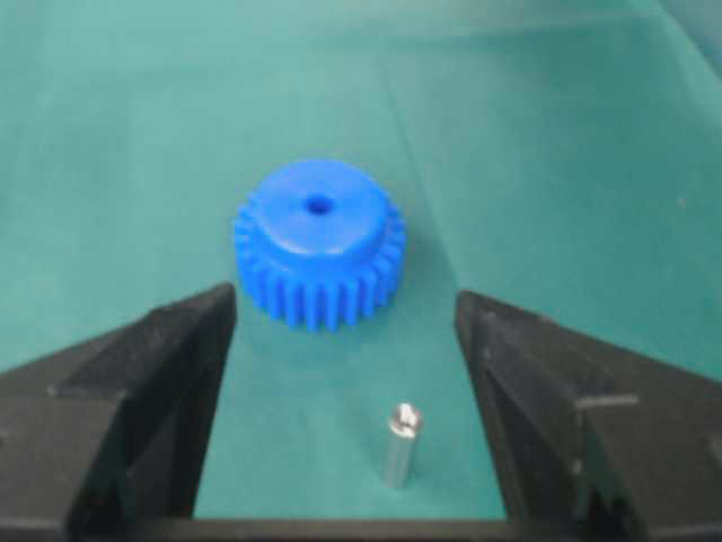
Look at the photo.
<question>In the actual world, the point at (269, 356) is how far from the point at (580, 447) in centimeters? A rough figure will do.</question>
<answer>24cm.</answer>
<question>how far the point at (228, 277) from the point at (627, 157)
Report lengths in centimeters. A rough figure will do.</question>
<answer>24cm.</answer>
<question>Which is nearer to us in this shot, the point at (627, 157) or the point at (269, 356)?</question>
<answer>The point at (269, 356).</answer>
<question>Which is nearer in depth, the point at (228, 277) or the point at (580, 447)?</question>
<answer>The point at (580, 447).</answer>
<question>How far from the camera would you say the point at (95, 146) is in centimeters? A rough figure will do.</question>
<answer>41cm.</answer>
